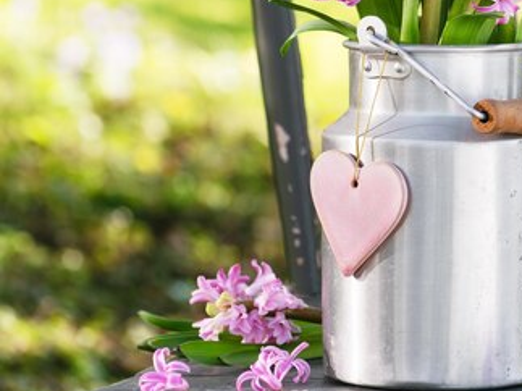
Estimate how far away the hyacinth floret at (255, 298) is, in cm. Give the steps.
Endpoints: (190, 303), (305, 303)
Actual size ≈ 6.6 cm
Apparent size = 305 − 190 = 115 px
Focal length ≈ 3410 px
Distance = focal length × actual size / apparent size = 3410 × 6.6 / 115 = 195.7 cm
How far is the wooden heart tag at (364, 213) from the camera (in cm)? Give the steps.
Endpoints: (346, 153), (346, 276)
Actual size ≈ 6.8 cm
Apparent size = 276 − 153 = 123 px
Distance = focal length × actual size / apparent size = 3410 × 6.8 / 123 = 188.5 cm
